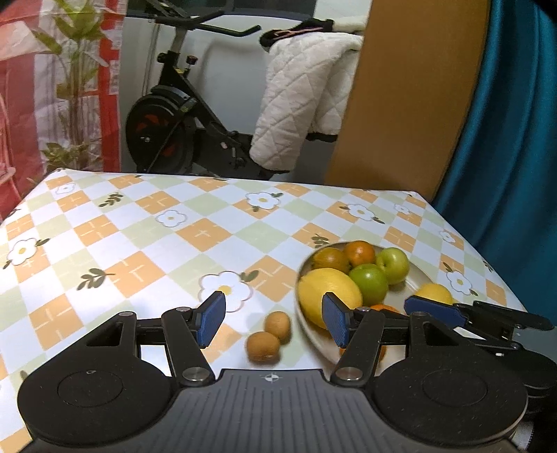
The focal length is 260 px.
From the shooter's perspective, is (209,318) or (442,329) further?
(209,318)

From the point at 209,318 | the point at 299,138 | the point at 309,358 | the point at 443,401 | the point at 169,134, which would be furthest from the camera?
the point at 169,134

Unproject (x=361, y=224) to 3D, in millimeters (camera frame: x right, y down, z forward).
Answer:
(148, -19, 420)

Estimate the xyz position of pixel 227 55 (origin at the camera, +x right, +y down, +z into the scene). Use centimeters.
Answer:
(-22.8, -91.8, 108.8)

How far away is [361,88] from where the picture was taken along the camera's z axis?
537 millimetres

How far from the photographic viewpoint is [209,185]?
444 mm

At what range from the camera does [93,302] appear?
0.708ft

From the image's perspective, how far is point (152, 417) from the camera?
0.04 meters

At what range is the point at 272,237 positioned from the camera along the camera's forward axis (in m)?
0.35

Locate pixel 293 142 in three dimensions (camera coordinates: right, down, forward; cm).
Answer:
(6.5, -29.4, 78.3)

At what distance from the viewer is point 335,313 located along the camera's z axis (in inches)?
4.78

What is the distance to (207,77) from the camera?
1172mm

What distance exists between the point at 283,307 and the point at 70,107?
3.073 feet

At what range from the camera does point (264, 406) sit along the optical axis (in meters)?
0.05

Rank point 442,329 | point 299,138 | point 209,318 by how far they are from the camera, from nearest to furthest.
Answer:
point 442,329
point 209,318
point 299,138

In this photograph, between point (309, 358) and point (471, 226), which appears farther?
point (471, 226)

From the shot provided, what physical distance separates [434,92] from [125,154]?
1.44m

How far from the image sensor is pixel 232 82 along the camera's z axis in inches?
45.87

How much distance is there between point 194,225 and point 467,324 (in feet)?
1.10

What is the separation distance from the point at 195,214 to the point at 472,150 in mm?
661

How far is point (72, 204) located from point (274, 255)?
0.34m

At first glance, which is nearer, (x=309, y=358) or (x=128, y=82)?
(x=309, y=358)

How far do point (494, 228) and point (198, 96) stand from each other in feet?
3.87
